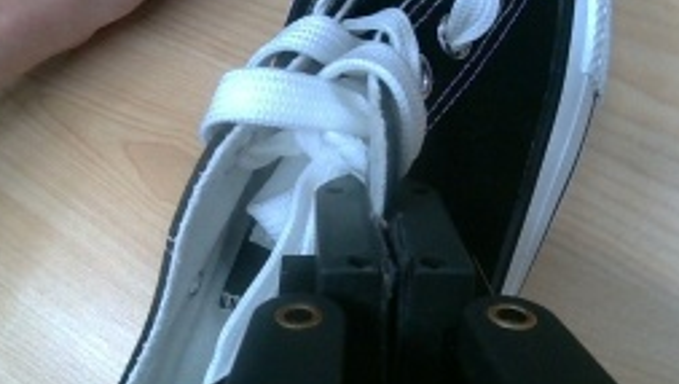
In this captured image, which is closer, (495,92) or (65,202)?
(495,92)

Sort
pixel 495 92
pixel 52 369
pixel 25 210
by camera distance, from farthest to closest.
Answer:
1. pixel 25 210
2. pixel 52 369
3. pixel 495 92

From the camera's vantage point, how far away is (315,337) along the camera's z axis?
6.9 cm

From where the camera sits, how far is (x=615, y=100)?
0.723 ft

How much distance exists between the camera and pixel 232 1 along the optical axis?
27.2 centimetres

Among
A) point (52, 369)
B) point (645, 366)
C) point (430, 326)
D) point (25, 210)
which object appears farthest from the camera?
point (25, 210)

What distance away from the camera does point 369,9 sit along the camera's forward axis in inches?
6.46

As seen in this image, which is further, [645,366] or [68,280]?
[68,280]

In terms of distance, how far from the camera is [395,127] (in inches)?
4.50

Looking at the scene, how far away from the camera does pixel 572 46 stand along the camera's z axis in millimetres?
131

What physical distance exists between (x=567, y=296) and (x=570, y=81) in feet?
0.320

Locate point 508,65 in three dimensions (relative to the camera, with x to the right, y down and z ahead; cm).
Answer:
(4.0, -3.0, 14.1)

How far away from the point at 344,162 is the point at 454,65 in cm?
4.6

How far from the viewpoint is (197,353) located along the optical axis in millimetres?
148

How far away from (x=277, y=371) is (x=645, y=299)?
17.4 centimetres

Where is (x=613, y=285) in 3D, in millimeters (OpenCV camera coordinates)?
(92, 32, 201)

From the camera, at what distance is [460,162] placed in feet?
0.468

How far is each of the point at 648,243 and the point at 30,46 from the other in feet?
0.821

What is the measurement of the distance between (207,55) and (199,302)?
153 millimetres

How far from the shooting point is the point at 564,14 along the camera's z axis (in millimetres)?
133

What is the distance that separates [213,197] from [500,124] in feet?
0.227

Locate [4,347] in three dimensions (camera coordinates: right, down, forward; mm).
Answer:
(-144, 67, 242)
